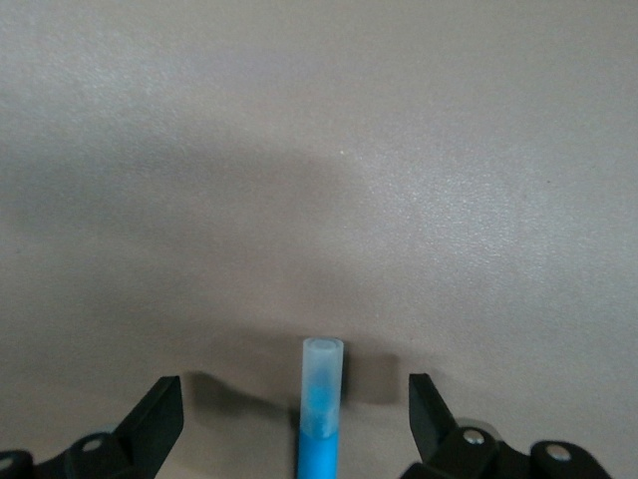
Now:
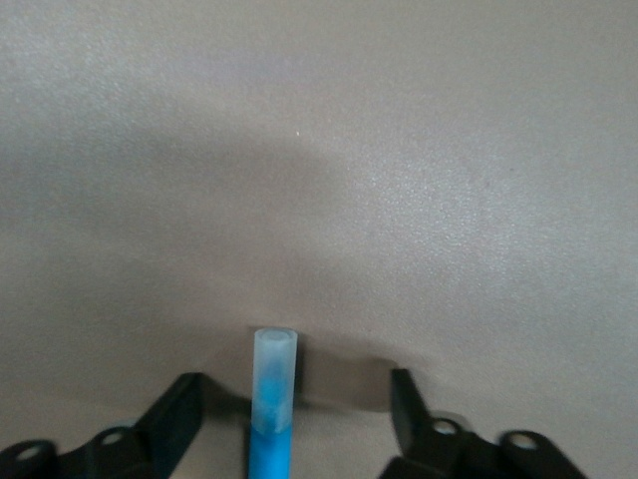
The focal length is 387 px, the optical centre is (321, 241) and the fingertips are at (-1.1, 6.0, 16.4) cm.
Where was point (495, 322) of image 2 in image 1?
[535, 330]
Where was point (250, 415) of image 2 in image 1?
[299, 419]
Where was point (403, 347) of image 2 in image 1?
[444, 355]
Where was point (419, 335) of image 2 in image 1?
[459, 343]
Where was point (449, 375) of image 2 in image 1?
[489, 382]
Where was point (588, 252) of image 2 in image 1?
[627, 261]
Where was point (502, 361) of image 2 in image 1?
[542, 369]
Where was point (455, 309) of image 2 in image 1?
[494, 318]
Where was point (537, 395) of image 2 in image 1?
[578, 402]
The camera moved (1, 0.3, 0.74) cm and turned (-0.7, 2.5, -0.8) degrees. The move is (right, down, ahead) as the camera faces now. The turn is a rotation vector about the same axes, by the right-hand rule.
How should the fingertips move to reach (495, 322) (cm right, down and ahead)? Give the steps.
Same point in image 1: (535, 330)
Lens distortion: small
Corrected for the turn = (535, 330) rotated by (0.7, -2.5, 0.8) degrees = (512, 326)
Disparity in x = 512 − 495 = 17 px
Pixels from centre = 512 − 321 = 191 px
Depth = (focal length × move right − pixels from centre × move ahead) ÷ disparity = (387 × 1 − 191 × 0.74) ÷ 17 = (387 − 141.34) ÷ 17 = 245.66 ÷ 17 = 14.5 cm
Right of the camera = (x − centre x) × depth ÷ focal length = (495 − 321) × 14.5 ÷ 387 = 6.5 cm
Down from the camera = (y − centre y) × depth ÷ focal length = (322 − 241) × 14.5 ÷ 387 = 3.0 cm
Offset = (right, down, depth) − fingertips = (6.5, 3.0, 14.5) − (-1.1, 6.0, 16.4) = (7.6, -3.0, -1.9) cm
Between the fingers? no
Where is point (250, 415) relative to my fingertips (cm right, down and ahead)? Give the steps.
Same point in image 1: (299, 419)
Lens distortion: small
Corrected for the turn = (299, 419) rotated by (0.7, -2.5, 0.8) degrees = (280, 413)
Disparity in x = 280 − 250 = 30 px
Pixels from centre = 280 − 321 = -41 px
Depth = (focal length × move right − pixels from centre × move ahead) ÷ disparity = (387 × 1 − (-41) × 0.74) ÷ 30 = (387 − (-30.34)) ÷ 30 = 417.34 ÷ 30 = 13.9 cm
Right of the camera = (x − centre x) × depth ÷ focal length = (250 − 321) × 13.9 ÷ 387 = -2.6 cm
Down from the camera = (y − centre y) × depth ÷ focal length = (415 − 241) × 13.9 ÷ 387 = 6.2 cm
Offset = (right, down, depth) − fingertips = (-2.6, 6.2, 13.9) − (-1.1, 6.0, 16.4) = (-1.5, 0.2, -2.5) cm
Between the fingers? yes
